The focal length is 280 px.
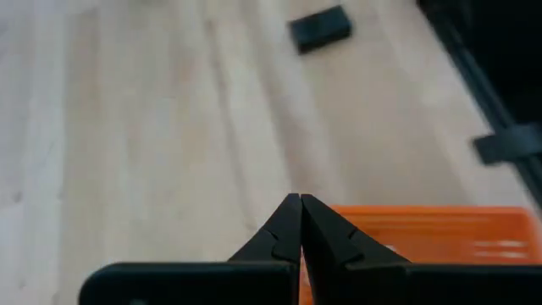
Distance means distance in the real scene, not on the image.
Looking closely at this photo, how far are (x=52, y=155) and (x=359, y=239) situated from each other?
343mm

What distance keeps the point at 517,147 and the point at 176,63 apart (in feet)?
1.10

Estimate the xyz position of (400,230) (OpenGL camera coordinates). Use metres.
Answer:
(0.099, -0.059, -0.213)

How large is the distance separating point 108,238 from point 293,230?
0.803 feet

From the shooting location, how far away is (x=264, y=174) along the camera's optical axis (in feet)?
0.82

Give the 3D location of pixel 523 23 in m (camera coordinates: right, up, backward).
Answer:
(0.238, 0.125, -0.258)

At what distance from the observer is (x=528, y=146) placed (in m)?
0.22

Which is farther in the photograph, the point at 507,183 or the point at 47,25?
the point at 47,25

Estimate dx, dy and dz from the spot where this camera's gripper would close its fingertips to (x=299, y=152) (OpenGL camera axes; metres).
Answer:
(0.014, 0.022, -0.142)

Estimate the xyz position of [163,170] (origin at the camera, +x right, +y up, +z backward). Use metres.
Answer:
(-0.107, -0.015, -0.267)

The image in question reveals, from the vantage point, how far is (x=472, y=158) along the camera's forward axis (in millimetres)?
227

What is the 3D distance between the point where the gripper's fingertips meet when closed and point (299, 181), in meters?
0.13

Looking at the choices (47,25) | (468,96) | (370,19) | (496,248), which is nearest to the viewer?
(496,248)

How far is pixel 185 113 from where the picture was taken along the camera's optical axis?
0.28 meters

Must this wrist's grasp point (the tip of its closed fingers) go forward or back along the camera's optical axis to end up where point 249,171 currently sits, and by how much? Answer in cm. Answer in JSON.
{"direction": "forward", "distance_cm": 14.3}

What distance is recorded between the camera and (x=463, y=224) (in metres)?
0.20

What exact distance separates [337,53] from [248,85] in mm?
97

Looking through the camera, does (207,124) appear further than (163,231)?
Yes

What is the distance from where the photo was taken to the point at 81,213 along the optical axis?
0.868 feet

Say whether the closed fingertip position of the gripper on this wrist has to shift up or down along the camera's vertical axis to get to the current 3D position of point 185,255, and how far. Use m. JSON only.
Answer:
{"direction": "down", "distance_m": 0.068}

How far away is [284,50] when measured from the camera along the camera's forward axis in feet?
0.95

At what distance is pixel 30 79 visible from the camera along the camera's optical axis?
0.34m

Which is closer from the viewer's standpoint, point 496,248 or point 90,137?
point 496,248

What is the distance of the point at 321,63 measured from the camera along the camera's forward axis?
279 millimetres

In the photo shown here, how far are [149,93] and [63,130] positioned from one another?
0.10 meters

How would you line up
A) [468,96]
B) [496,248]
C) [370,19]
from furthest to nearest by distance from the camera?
[370,19] > [468,96] > [496,248]

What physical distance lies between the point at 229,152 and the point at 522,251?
24.4 centimetres
